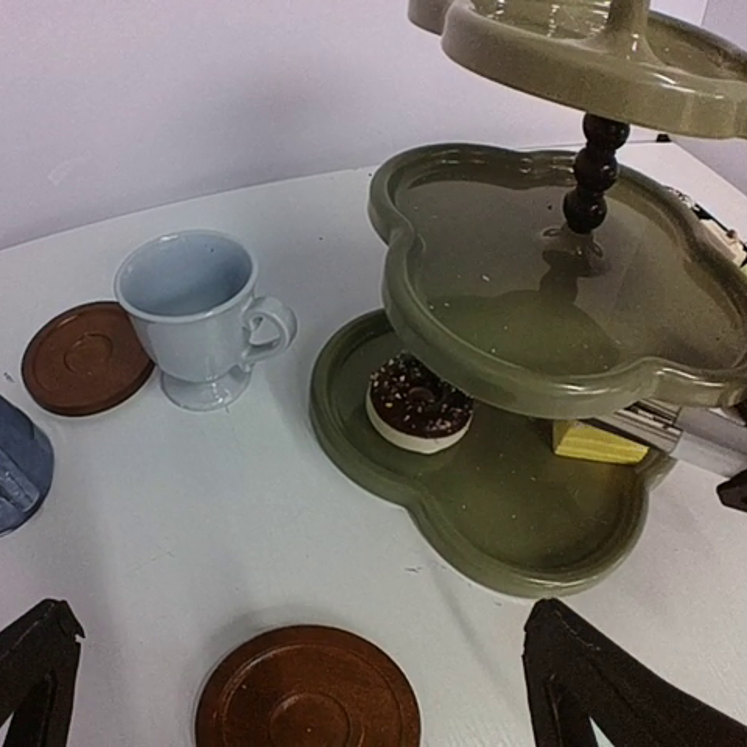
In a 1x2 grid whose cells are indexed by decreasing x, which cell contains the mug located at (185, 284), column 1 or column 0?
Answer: column 1
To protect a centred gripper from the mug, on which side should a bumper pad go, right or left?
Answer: left
